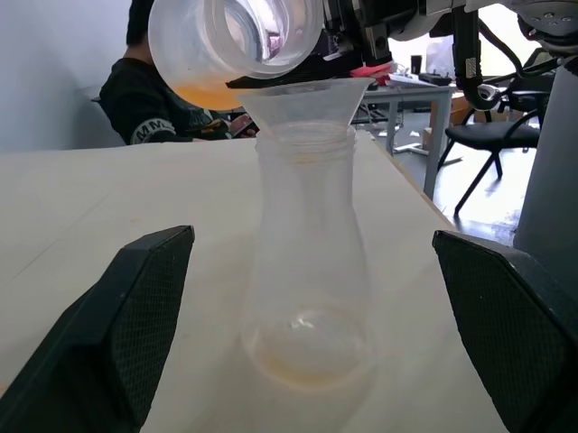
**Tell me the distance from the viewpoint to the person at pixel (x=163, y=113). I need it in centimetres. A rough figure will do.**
~92 cm

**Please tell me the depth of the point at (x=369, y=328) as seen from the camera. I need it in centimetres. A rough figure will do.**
~24 cm

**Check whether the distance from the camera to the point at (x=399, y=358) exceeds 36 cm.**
nope

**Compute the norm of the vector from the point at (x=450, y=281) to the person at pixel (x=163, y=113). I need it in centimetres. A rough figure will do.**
~95 cm

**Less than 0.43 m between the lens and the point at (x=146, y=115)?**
nope

